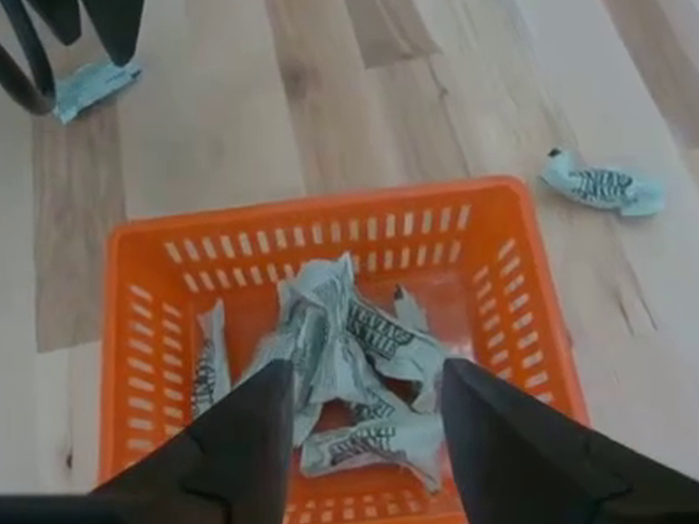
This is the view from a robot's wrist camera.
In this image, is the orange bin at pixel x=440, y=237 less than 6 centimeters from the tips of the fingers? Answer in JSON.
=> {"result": false}
